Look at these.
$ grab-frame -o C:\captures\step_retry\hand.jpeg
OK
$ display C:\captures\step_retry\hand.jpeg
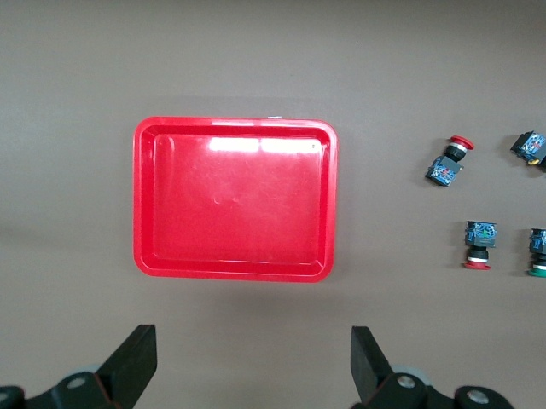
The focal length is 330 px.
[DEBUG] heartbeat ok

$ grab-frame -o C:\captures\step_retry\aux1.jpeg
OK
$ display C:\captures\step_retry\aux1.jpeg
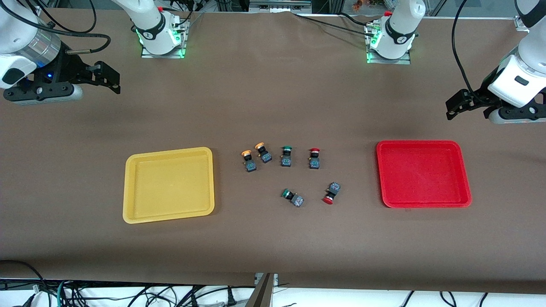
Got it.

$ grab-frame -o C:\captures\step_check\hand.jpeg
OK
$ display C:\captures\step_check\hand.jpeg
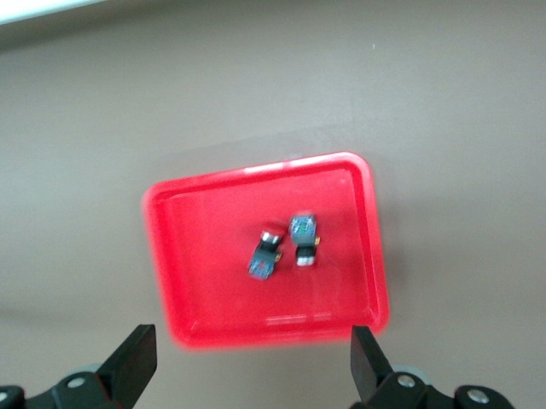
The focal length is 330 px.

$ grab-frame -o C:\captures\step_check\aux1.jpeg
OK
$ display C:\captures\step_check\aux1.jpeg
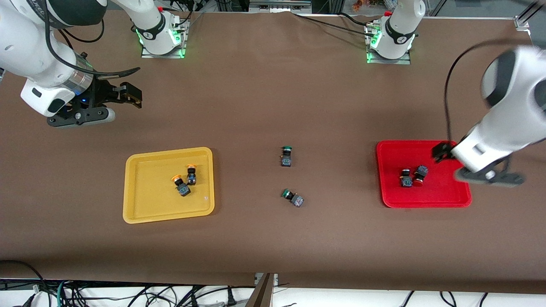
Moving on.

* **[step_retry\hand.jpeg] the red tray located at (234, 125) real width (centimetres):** 33
